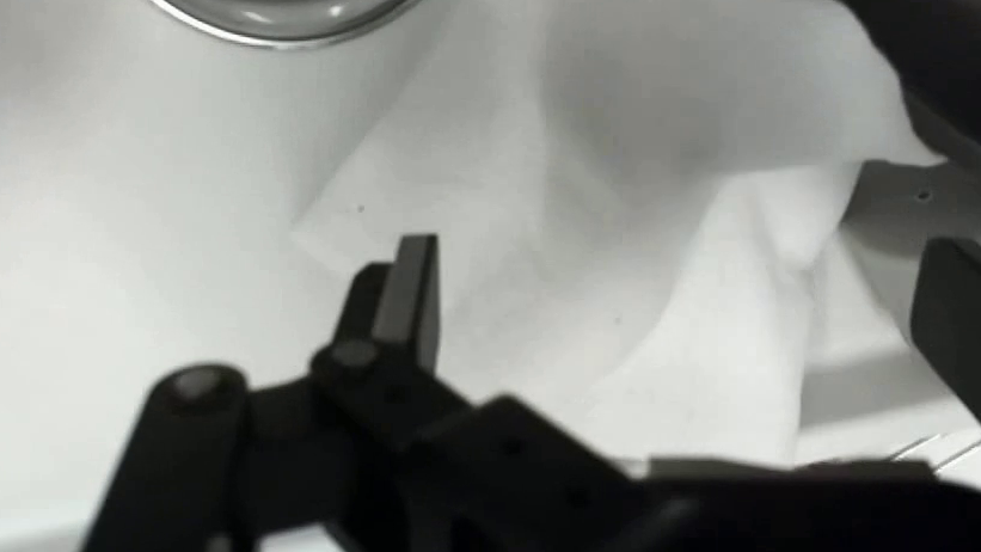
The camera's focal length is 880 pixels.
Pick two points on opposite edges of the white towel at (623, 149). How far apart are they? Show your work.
Real size ≈ 12.2 cm
Edges: (445, 38), (819, 273)
Apparent size = sqrt((819 - 445)^2 + (273 - 38)^2) = 442 px
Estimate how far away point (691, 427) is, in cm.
25.8
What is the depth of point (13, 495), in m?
0.261
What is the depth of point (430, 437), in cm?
9.3
